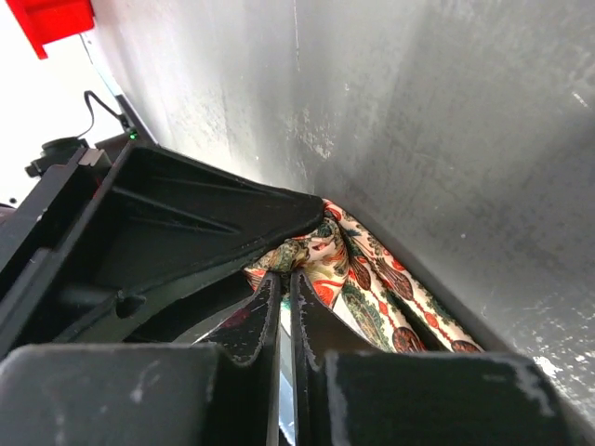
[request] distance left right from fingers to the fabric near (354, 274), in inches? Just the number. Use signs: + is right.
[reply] 1.1
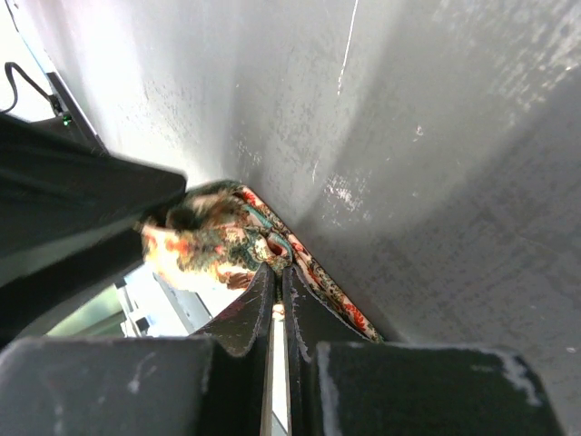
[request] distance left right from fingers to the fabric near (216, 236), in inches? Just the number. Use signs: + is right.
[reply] -1.0
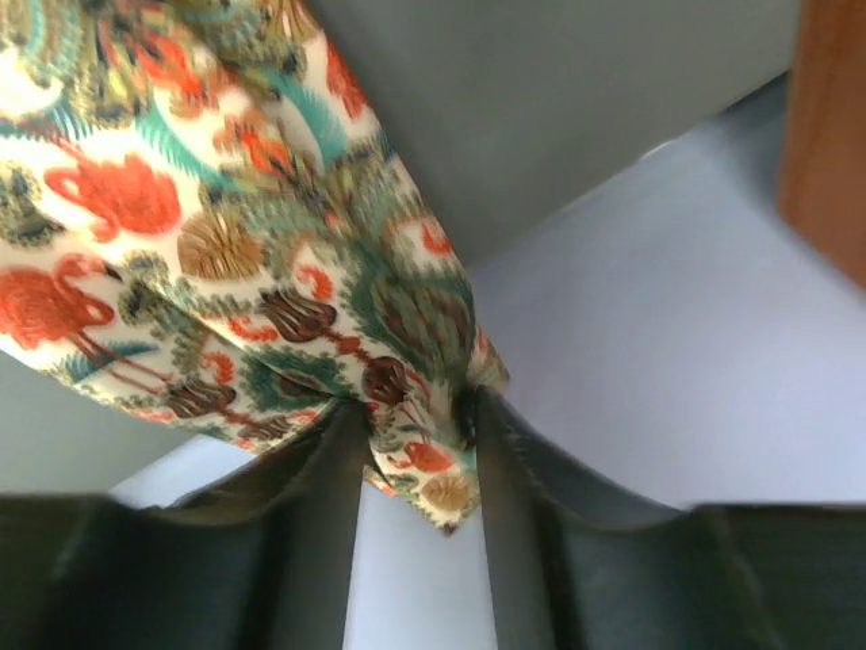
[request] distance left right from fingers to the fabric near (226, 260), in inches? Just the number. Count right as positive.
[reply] -1.3
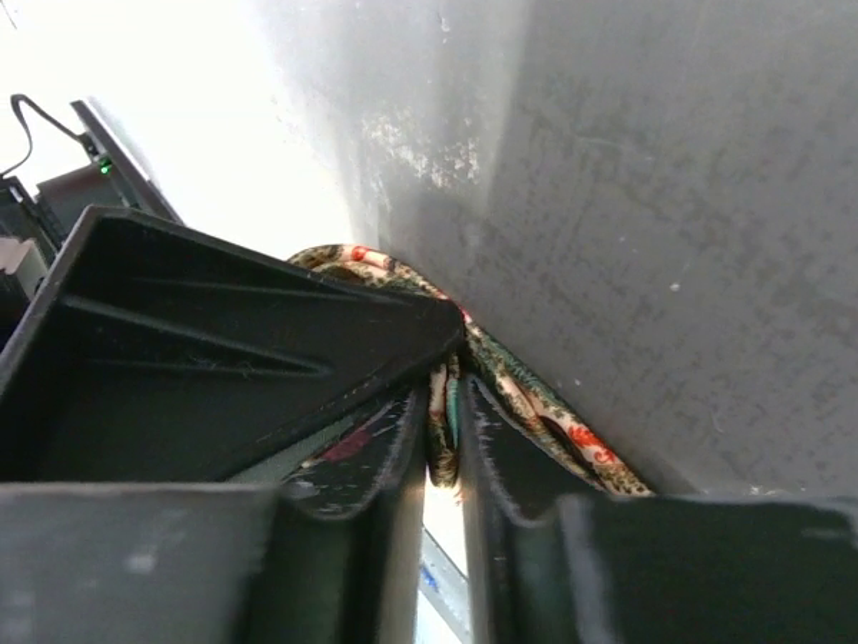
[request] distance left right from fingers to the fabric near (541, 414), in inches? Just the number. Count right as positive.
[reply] 0.9
